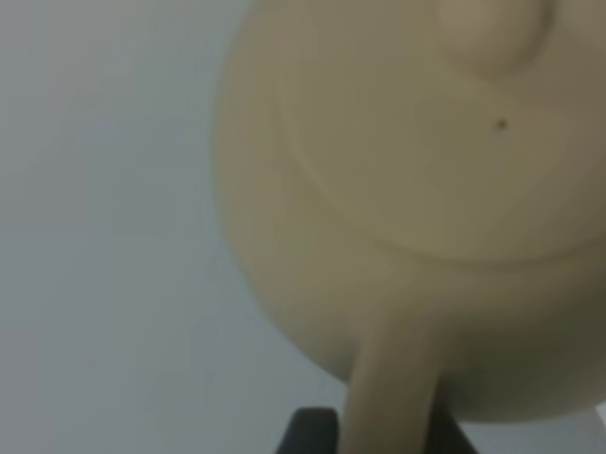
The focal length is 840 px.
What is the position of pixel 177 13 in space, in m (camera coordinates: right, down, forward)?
(-0.050, -0.085, 0.339)

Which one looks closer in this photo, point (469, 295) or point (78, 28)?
point (469, 295)

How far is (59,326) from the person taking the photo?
34.6 cm

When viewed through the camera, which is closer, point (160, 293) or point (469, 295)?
point (469, 295)

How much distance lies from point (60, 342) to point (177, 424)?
0.057 m

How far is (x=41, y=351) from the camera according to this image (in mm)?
346

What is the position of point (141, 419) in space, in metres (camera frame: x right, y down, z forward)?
(-0.065, 0.078, 0.350)

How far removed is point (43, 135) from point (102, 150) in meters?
0.023

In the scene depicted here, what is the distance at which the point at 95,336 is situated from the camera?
34.6 centimetres

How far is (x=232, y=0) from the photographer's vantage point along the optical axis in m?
0.340

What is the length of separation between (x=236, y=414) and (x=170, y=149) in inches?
4.41

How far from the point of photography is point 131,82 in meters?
0.340

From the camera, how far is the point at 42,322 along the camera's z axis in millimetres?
345

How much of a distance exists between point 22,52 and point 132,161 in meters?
0.058

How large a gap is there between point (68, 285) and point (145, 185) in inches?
1.96

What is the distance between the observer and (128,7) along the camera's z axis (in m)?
0.338

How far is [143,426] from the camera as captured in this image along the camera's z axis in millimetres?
351

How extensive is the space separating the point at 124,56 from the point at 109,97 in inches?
0.69

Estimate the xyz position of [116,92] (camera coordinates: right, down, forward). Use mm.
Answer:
(-74, -53, 340)

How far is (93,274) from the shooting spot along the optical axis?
34.5cm
